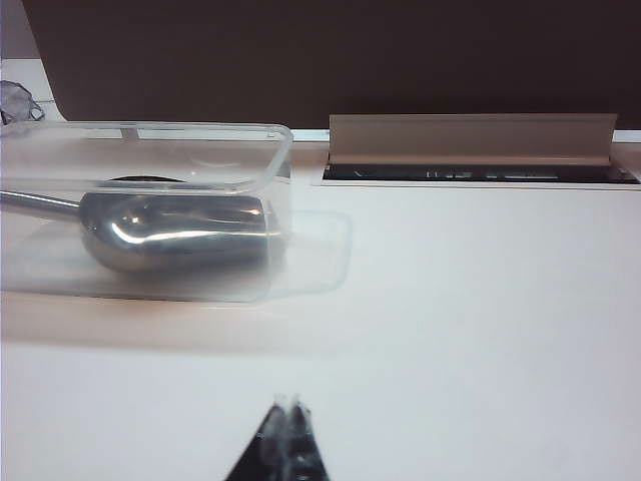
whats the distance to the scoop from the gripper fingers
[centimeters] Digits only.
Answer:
27.5
